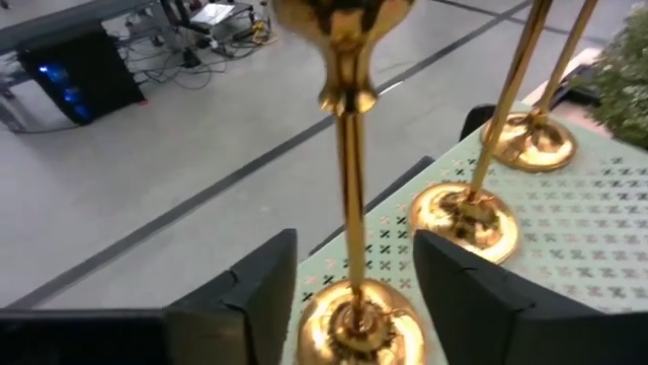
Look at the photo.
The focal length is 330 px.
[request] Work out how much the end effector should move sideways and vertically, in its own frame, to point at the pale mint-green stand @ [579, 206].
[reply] right 16.1 centimetres; down 3.3 centimetres
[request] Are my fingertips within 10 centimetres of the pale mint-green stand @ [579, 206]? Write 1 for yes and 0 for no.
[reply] 0
